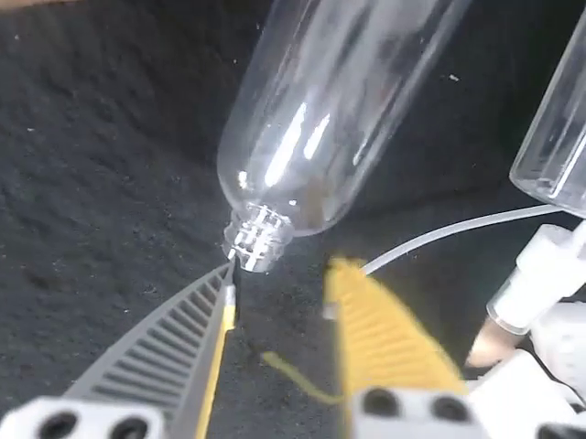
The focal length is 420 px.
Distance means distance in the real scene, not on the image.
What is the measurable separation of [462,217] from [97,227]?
13.7 cm

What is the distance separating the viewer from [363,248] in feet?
0.532

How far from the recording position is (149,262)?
16.4 centimetres

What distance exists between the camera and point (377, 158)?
0.476ft

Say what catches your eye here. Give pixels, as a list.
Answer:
- clear bottle [320, 120]

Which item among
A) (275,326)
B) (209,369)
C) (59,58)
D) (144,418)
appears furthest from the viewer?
(275,326)

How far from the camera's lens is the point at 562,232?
15.7cm

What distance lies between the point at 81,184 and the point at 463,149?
13.6 cm

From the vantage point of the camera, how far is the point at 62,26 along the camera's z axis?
12.8 centimetres

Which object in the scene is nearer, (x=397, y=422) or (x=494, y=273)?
(x=397, y=422)

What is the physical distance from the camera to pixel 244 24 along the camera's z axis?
129 millimetres

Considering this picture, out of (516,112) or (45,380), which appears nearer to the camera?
(516,112)

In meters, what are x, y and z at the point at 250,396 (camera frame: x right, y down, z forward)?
(-0.015, 0.085, 0.195)

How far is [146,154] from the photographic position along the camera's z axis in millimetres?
145

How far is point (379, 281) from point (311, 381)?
0.200 feet

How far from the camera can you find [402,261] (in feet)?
0.540

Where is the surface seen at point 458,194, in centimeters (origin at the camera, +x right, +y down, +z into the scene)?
(6.4, -0.7, 15.3)
